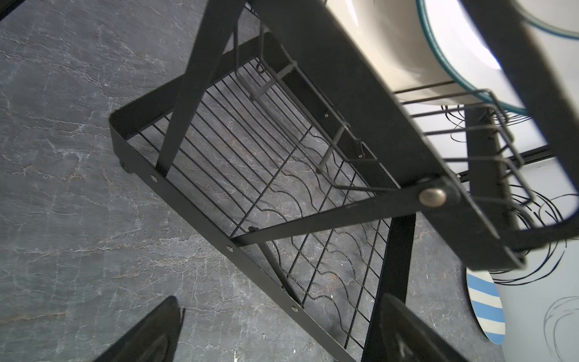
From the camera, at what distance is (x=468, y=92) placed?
156 mm

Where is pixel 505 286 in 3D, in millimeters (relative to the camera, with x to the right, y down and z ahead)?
(659, 301, 685)

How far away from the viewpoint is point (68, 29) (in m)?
0.243

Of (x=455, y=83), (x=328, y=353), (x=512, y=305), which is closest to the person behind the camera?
(x=455, y=83)

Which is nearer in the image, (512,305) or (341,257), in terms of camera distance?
(341,257)

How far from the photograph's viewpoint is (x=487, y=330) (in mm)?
574

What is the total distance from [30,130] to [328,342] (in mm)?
373

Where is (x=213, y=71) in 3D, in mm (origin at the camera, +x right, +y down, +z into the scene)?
(-34, -46, 95)

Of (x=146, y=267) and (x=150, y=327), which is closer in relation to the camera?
(x=150, y=327)

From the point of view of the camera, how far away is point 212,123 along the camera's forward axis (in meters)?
0.311

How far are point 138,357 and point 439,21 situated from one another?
0.227 m

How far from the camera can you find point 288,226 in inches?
5.70

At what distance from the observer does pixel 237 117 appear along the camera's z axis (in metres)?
0.339

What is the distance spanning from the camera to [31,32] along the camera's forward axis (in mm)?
222

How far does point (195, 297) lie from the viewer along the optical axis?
0.771ft

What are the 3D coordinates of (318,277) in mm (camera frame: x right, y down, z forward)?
(44, 139, 336)

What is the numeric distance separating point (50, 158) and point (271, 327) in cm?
29.4

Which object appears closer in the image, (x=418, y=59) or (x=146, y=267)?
(x=418, y=59)

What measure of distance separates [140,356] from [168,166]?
14.1 centimetres

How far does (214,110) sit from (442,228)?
311mm

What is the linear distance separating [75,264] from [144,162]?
0.108 m

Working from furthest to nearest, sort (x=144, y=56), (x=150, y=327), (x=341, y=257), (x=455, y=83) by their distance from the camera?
(x=341, y=257), (x=144, y=56), (x=455, y=83), (x=150, y=327)

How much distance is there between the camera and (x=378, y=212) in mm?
99
